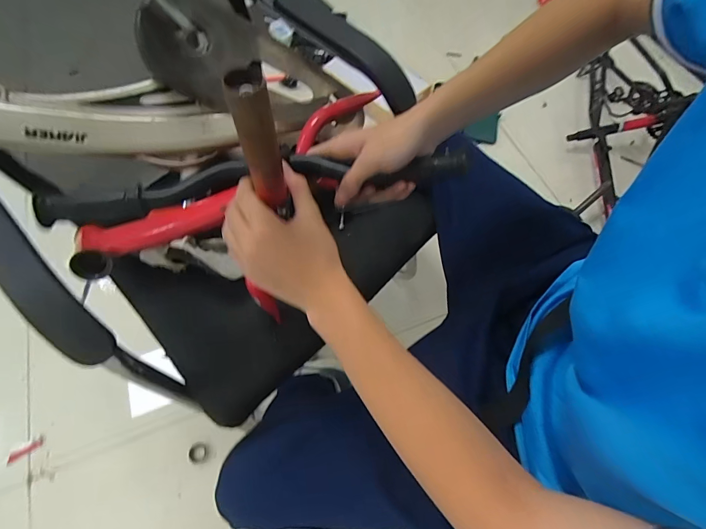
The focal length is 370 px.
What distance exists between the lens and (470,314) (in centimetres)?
52.0

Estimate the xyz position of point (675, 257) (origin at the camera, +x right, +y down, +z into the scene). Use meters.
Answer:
(0.227, -0.005, 0.260)

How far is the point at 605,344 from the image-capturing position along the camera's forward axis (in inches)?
11.68

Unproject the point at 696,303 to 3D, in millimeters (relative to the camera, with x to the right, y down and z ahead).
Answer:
(211, 24, 228)

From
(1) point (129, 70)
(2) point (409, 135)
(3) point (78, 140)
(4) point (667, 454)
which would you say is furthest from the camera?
(1) point (129, 70)

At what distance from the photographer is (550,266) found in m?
0.505

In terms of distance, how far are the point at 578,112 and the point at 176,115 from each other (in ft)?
4.198

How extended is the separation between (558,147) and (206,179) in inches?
50.98

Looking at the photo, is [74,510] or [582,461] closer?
[582,461]

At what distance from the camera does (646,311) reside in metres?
0.264

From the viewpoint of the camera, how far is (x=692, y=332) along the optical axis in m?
0.220

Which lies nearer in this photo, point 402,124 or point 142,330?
point 402,124

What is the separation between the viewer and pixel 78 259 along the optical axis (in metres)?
0.495

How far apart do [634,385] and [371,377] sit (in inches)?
7.48

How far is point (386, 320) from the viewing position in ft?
3.300

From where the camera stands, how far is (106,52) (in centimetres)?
53.2

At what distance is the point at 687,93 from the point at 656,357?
4.477 feet

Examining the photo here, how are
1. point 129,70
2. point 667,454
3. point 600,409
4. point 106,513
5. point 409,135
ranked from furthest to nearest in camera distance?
point 106,513 → point 129,70 → point 409,135 → point 600,409 → point 667,454

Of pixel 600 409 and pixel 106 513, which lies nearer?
pixel 600 409

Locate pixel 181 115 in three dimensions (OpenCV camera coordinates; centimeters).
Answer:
(-24.6, -21.5, 53.3)

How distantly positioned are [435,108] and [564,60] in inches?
5.61

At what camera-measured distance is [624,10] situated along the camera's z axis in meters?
0.351

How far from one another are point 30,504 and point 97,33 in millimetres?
1029
